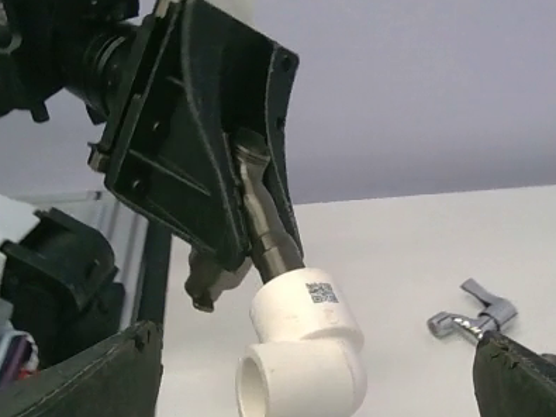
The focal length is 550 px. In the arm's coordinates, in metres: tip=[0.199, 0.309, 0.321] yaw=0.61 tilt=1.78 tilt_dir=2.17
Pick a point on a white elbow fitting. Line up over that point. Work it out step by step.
White elbow fitting: pixel (301, 358)
Spot straight below the gripper: below the image
Error right in the image ≈ -0.005 m
Error up in the image ≈ 0.021 m
Image right, in the arm's axes = (cos(yaw), sin(yaw)) = (cos(0.61), sin(0.61)) = (0.820, 0.573)
Image up, in the arm's axes = (-sin(yaw), cos(yaw)) = (-0.573, 0.820)
Move = error right × image right + error up × image up = -0.005 × (0.820, 0.573) + 0.021 × (-0.573, 0.820) = (-0.016, 0.014) m
Target = tip + move = (0.199, 0.309) + (-0.016, 0.014) = (0.183, 0.323) m
Length of the move = √((-0.016)² + 0.014²) = 0.021 m
Already lined up (within 0.02 m)? 0.021 ≥ 0.02, so no
